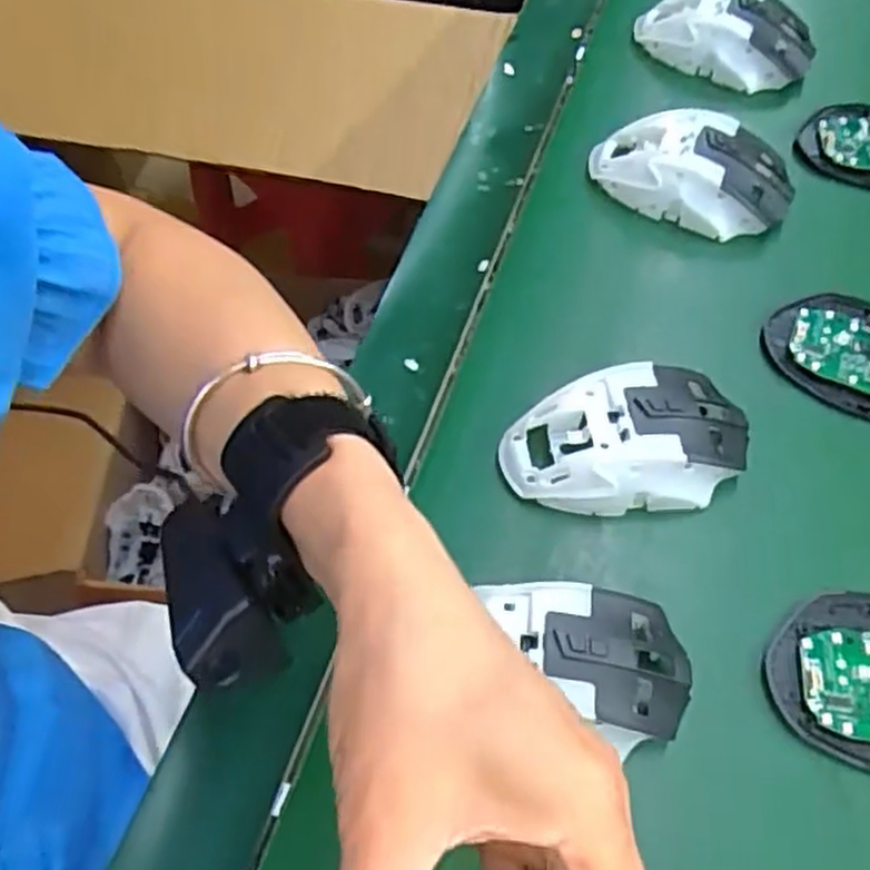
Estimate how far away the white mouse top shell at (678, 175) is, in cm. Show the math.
Opposite edges: (596, 145), (789, 208)
Real size: about 12.1 cm
Size in pixels = sqrt((789 - 596)^2 + (208 - 145)^2) = 203 px
Focal length: about 830 px
Depth = focal length * real size / size in pixels = 830 * 12.1 / 203 = 49.5 cm
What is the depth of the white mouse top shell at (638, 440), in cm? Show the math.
Opposite edges: (498, 449), (748, 430)
Real size: about 11.9 cm
Size in pixels = sqrt((748 - 498)^2 + (449 - 430)^2) = 251 px
Depth = focal length * real size / size in pixels = 830 * 11.9 / 251 = 39.4 cm
